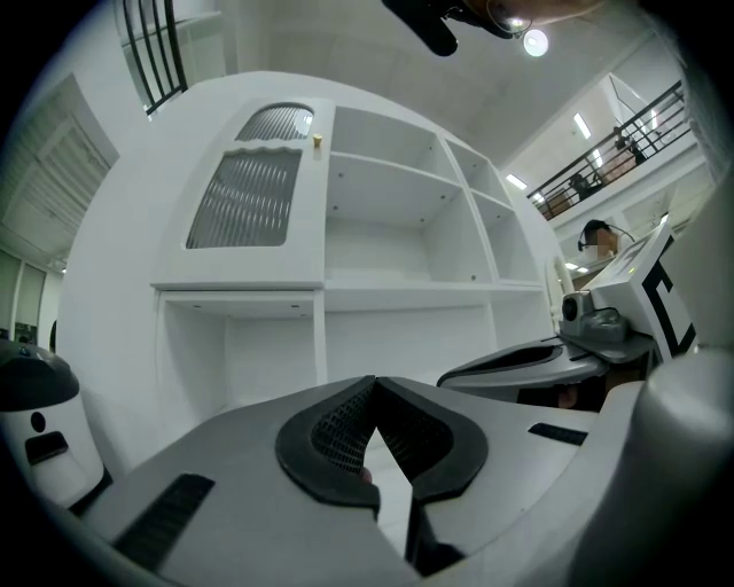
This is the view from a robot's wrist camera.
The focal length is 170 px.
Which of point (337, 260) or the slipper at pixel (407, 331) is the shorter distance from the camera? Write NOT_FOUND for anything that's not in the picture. NOT_FOUND
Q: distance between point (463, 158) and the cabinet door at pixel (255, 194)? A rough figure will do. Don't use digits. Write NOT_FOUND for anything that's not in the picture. Eighty-two centimetres.
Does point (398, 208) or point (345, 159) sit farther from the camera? Point (398, 208).
